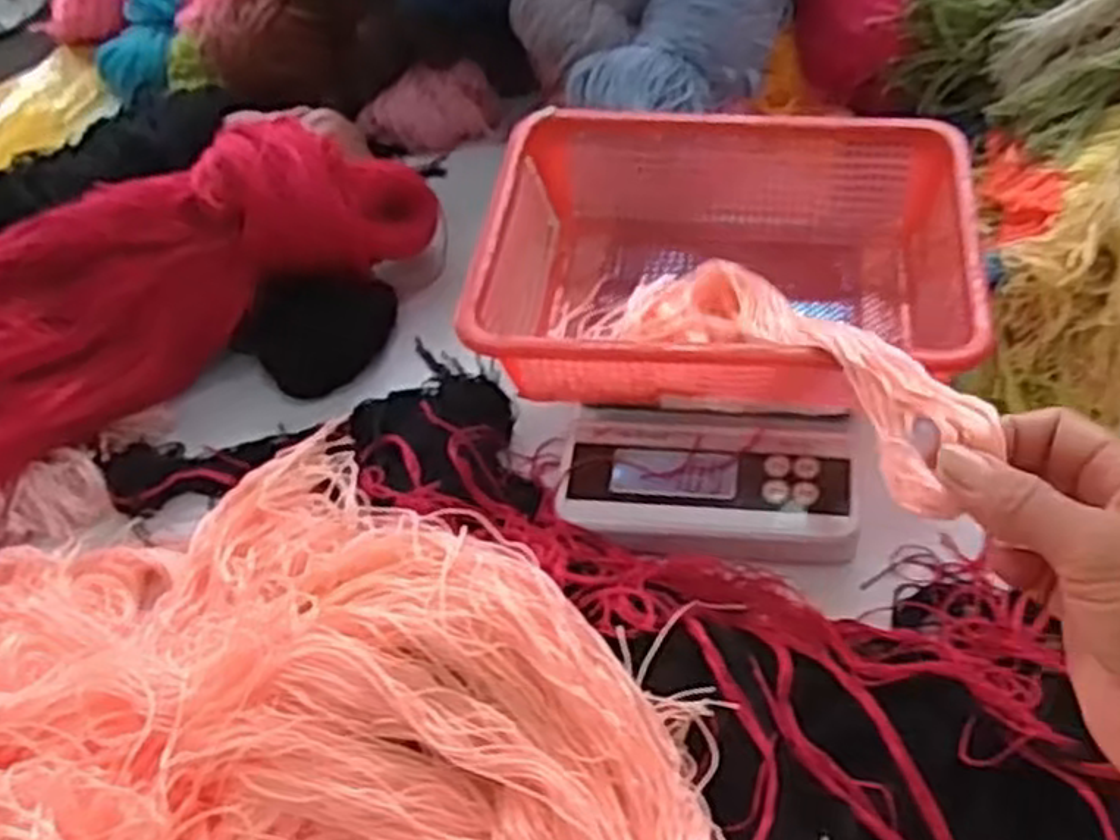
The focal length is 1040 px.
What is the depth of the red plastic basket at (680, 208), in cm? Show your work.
Edges: (460, 295), (991, 311)
Real size ≈ 28.6 cm
Apparent size = √((991 - 460)² + (311 - 295)²) = 531 px
Depth = focal length × real size / apparent size = 1040 × 28.6 / 531 = 56.0 cm
